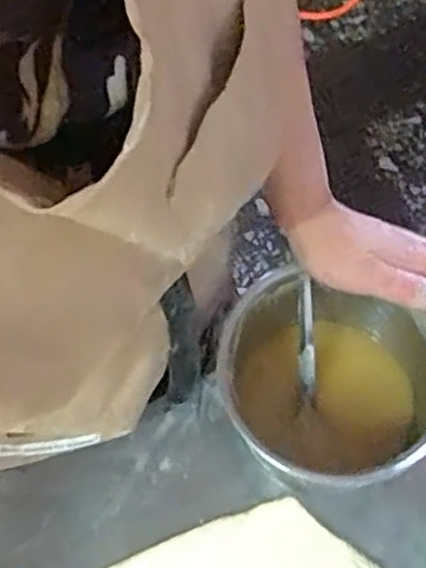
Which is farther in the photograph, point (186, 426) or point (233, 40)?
point (186, 426)

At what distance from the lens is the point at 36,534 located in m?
0.542

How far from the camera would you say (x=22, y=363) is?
0.285 m

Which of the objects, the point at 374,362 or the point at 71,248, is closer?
the point at 71,248

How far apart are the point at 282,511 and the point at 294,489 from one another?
0.018 m

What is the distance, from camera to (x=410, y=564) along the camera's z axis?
47.5 centimetres

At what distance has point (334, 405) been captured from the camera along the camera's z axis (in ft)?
1.772

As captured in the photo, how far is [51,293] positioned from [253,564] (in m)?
0.293

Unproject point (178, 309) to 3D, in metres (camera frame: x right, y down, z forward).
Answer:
(-0.022, 0.017, 0.453)

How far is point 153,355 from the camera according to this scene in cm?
46.0

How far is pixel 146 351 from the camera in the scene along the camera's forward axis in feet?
1.479

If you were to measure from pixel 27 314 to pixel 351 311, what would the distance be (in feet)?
0.973

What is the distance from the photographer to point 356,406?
21.07 inches

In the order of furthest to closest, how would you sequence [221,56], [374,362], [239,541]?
[374,362]
[239,541]
[221,56]

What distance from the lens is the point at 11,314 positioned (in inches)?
10.67

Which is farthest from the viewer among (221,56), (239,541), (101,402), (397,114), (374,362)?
(397,114)

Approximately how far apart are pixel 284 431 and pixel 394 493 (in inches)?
3.80

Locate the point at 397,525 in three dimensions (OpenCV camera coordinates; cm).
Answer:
(13.8, 18.1, 48.9)

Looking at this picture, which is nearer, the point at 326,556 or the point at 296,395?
the point at 326,556

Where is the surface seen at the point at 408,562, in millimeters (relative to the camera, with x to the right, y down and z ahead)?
(144, 204, 476)

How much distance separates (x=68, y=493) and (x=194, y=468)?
0.109 m

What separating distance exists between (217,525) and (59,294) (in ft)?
0.892

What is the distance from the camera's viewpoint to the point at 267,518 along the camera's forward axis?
1.611ft
